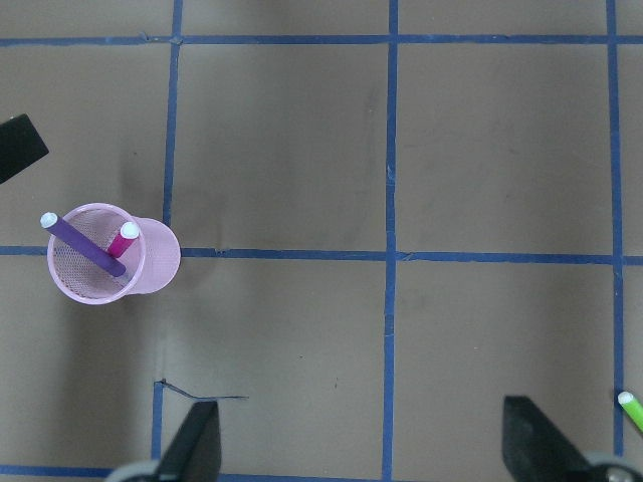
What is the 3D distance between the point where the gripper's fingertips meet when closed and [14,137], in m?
0.249

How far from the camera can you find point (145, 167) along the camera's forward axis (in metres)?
0.516

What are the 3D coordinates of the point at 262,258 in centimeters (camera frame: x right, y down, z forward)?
(-7.0, 2.2, 50.5)

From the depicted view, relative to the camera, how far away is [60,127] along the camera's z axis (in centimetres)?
52.3

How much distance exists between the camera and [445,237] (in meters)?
0.499

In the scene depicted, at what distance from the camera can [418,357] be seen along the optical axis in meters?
0.492

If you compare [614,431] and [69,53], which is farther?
[69,53]

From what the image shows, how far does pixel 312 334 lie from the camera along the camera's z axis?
0.498m

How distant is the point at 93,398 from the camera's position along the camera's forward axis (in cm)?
50.2

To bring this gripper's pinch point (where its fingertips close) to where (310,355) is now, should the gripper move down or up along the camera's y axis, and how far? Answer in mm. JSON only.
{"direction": "down", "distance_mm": 66}

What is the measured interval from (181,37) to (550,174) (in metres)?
0.434

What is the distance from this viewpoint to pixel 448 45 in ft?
1.678

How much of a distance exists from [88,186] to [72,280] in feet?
0.438

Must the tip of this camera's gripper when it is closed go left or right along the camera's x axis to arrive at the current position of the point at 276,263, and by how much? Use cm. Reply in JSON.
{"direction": "left", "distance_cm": 6.6}

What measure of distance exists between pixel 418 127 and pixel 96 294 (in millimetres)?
365

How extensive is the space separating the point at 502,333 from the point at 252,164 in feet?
1.065

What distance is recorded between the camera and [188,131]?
517 millimetres

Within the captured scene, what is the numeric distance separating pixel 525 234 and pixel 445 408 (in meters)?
0.203

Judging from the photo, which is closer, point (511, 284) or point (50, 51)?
point (511, 284)

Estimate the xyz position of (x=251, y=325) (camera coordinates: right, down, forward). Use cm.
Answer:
(-8.2, 9.5, 50.1)

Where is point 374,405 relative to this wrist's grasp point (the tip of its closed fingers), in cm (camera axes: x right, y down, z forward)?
(3.9, 11.7, 33.1)

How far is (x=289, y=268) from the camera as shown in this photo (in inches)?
19.81

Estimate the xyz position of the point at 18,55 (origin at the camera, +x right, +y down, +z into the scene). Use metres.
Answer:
(-0.355, -0.210, 0.529)

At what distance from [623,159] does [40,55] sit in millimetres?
658
